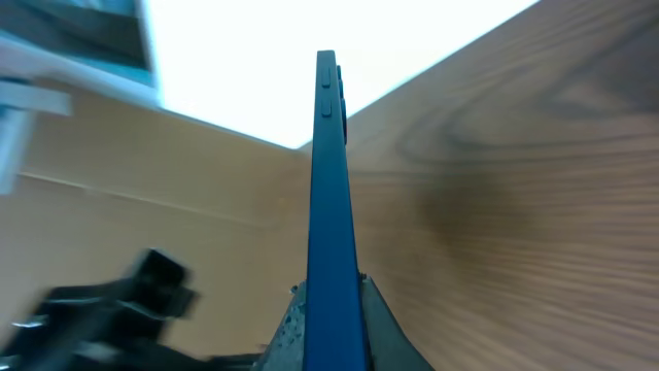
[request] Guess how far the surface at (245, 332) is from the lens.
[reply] 840 mm
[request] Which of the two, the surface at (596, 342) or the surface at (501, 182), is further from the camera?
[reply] The surface at (501, 182)
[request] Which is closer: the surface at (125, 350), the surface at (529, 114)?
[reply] The surface at (125, 350)
